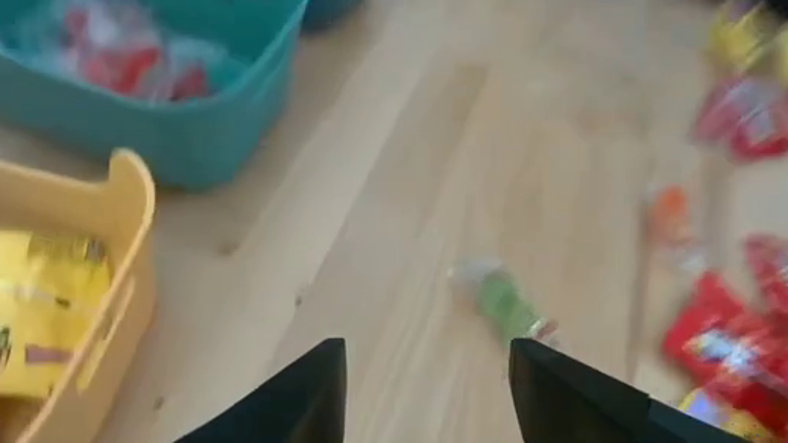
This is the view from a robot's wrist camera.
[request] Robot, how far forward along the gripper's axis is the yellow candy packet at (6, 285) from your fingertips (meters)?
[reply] roughly 0.097 meters
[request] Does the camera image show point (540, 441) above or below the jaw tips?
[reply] below
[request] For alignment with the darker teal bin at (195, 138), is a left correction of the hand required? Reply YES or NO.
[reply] YES
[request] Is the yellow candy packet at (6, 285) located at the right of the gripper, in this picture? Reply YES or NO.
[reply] NO
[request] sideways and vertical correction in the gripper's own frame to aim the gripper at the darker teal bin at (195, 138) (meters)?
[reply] left by 0.103 meters, up by 0.037 meters
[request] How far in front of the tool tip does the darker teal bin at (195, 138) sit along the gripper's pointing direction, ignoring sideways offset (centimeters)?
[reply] roughly 15.3 centimeters
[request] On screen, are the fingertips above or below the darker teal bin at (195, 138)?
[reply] below
